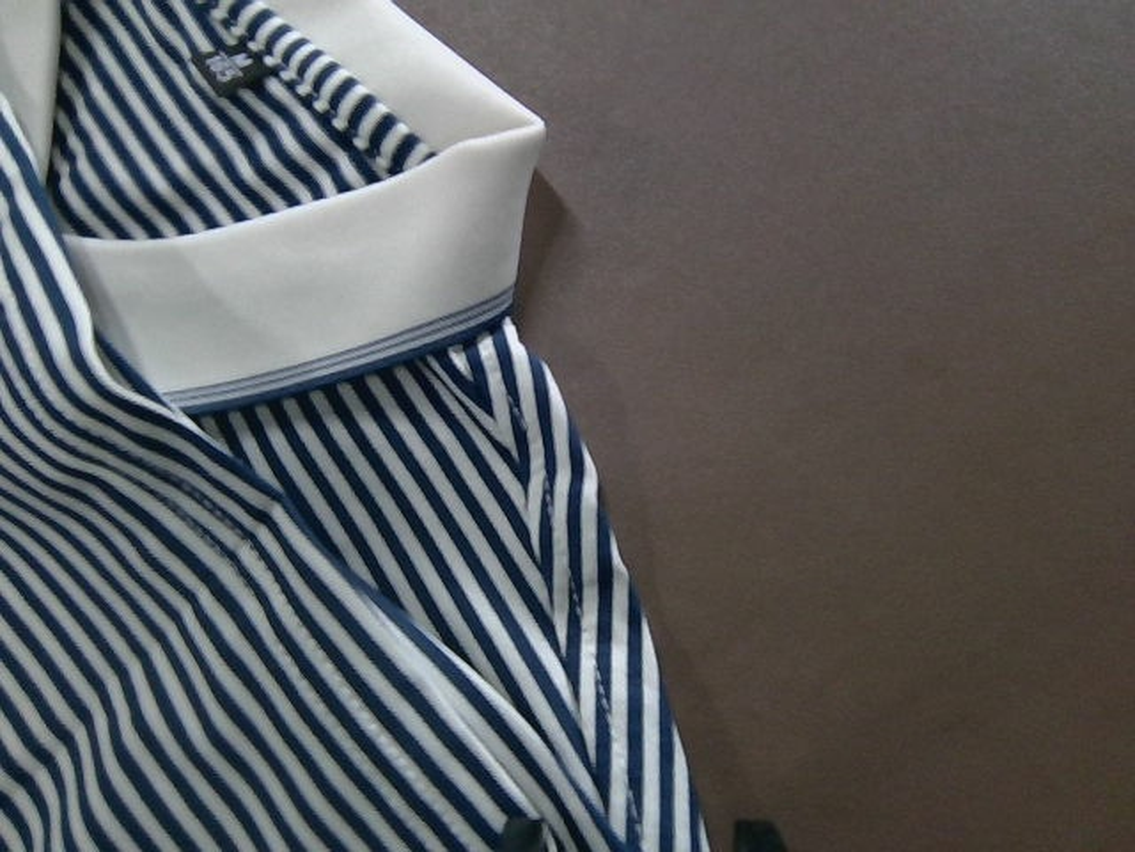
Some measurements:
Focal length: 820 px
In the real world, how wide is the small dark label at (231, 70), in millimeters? 13 millimeters.
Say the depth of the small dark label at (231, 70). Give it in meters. 0.194 meters.
